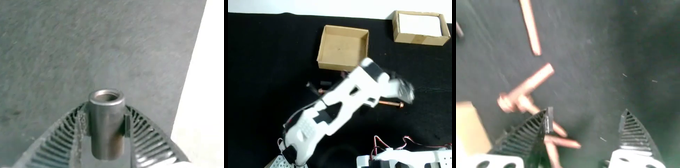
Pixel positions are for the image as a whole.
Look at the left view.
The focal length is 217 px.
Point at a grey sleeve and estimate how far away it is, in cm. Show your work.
Position in the image: (106, 136)
Edges: (106, 89), (109, 160)
Span in pixels = sqrt((109 - 106)^2 + (160 - 89)^2) = 71 px
True span: about 4.2 cm
Distance = focal length * true span / span in pixels = 217 * 4.2 / 71 = 12.8 cm
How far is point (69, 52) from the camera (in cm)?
22.0
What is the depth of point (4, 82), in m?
0.200
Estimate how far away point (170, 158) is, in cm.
8.7
